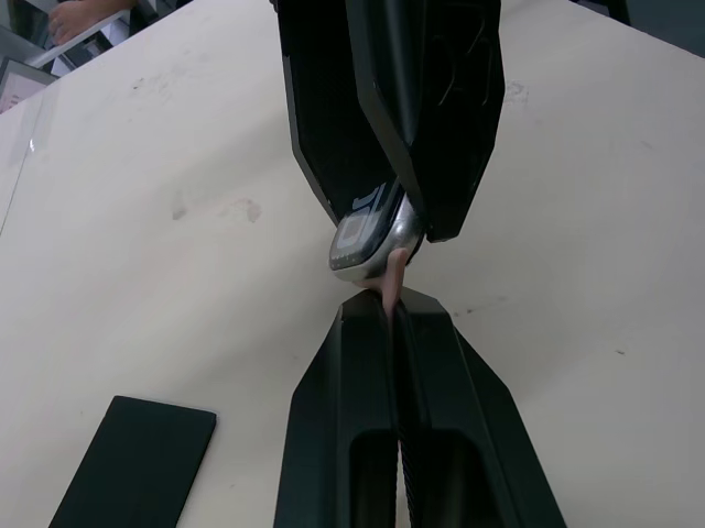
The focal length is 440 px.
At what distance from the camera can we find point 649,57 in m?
0.190

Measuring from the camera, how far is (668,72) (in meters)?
0.182

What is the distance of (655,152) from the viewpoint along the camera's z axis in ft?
0.527

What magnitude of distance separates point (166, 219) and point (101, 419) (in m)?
0.117

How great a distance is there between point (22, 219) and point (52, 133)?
0.135 m

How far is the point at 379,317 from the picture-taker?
0.078 m

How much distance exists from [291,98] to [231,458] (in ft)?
0.407

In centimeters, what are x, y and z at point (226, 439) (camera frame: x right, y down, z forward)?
(-4.7, 6.5, 16.0)

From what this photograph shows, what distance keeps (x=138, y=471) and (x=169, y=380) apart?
0.128ft

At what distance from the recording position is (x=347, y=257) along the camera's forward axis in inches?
3.54

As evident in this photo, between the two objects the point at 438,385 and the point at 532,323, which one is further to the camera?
the point at 532,323

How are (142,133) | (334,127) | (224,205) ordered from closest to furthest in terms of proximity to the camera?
(334,127)
(224,205)
(142,133)

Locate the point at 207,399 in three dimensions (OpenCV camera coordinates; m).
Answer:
(-0.058, 0.055, 0.172)

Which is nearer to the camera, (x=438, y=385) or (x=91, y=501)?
(x=438, y=385)

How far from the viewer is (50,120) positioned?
45.0 centimetres

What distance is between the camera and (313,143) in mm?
113

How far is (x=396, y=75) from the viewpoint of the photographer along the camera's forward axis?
0.068 metres

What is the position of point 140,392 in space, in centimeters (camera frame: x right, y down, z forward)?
(-9.3, 5.6, 18.8)

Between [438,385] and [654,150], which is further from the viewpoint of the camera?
[654,150]

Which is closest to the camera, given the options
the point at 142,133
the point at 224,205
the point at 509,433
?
the point at 509,433

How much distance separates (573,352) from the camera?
131 millimetres

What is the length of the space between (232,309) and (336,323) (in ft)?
0.415
